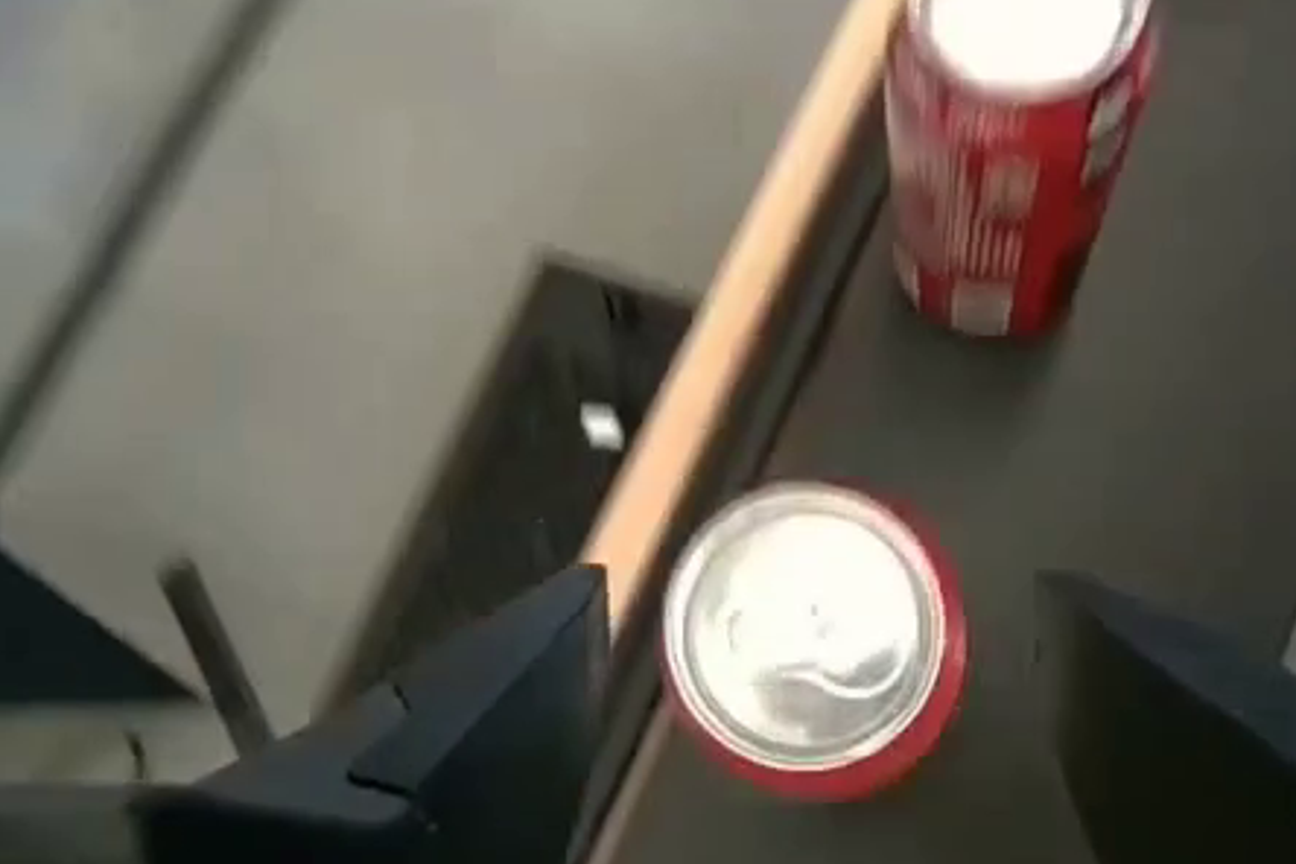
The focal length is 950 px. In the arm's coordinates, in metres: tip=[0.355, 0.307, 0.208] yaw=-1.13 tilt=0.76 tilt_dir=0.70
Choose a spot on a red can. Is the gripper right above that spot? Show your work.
Red can: at (815, 640)
Going straight down, the gripper lands at: (896, 702)
Offset right in the picture ≈ -0.015 m
Offset up in the picture ≈ 0.013 m
Picture right, in the arm's axes = (cos(yaw), sin(yaw)) = (cos(-1.13), sin(-1.13)) = (0.427, -0.904)
Picture up, in the arm's axes = (-sin(yaw), cos(yaw)) = (0.904, 0.427)
Move = offset right × picture right + offset up × picture up = -0.015 × (0.427, -0.904) + 0.013 × (0.904, 0.427) = (0.005, 0.019) m
Goal = tip + move = (0.355, 0.307) + (0.005, 0.019) = (0.360, 0.326) m
Length of the move = √(0.005² + 0.019²) = 0.01965 m
Lined up (within 0.02 m)? 0.01965 < 0.02, so yes
